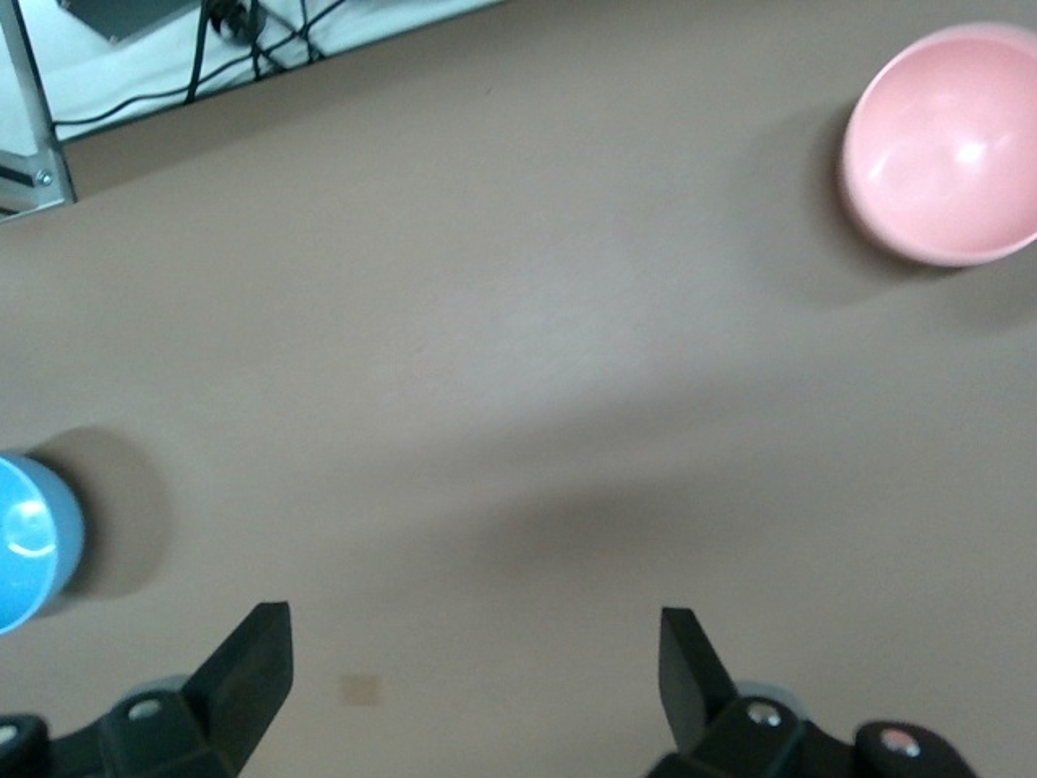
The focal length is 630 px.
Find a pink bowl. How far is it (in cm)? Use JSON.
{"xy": [950, 143], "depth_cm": 40.1}
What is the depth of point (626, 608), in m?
0.447
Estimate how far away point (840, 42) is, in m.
0.418
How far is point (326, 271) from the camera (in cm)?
45.8
